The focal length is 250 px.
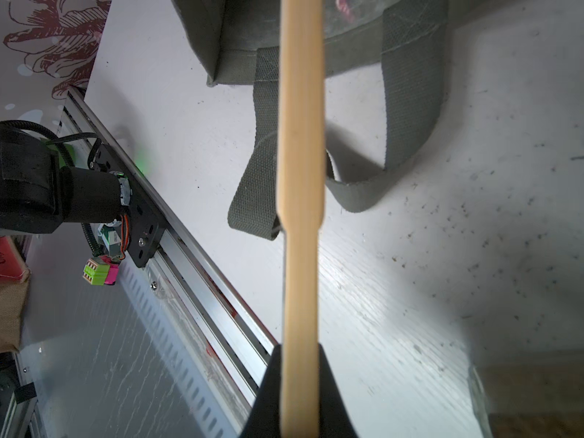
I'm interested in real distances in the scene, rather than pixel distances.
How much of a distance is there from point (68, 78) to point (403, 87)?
0.620 m

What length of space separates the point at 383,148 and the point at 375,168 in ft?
0.045

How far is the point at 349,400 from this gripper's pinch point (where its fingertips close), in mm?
112

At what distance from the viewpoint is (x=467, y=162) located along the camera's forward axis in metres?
0.143

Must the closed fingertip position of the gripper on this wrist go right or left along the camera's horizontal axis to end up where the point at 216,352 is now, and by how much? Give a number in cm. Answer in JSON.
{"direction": "left", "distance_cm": 7.7}

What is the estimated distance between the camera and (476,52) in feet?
0.464

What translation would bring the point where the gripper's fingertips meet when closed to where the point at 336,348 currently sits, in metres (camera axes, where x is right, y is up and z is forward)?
(0.030, -0.039, 0.085)

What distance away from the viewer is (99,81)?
41.3cm

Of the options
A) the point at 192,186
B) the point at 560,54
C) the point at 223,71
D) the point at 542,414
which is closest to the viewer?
the point at 542,414

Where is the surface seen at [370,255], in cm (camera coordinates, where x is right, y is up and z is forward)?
(5.5, -2.4, 17.0)

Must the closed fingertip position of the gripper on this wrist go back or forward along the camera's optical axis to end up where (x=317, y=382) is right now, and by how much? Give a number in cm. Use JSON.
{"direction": "back", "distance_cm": 3.7}

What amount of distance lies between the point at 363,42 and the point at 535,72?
10.1 centimetres

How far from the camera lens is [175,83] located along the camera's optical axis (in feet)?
0.980

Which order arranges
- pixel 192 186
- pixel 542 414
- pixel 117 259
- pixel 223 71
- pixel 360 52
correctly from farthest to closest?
pixel 117 259 > pixel 192 186 > pixel 223 71 > pixel 360 52 > pixel 542 414

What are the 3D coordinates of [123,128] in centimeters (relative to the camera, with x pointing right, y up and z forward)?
(-24.6, 12.4, 36.5)

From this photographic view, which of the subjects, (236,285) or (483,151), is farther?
(236,285)

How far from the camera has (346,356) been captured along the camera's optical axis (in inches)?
6.95

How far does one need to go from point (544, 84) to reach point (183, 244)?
31.5 centimetres

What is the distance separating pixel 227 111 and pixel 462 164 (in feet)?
0.686

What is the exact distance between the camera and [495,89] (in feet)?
0.447

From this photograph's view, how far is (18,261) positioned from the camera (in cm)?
58.1

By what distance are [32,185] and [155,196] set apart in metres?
0.106

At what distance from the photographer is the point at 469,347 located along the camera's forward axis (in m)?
0.139

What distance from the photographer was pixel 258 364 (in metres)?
0.219

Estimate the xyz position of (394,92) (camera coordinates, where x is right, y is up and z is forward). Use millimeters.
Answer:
(69, 79, 163)

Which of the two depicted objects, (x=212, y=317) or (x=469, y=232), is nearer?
(x=469, y=232)
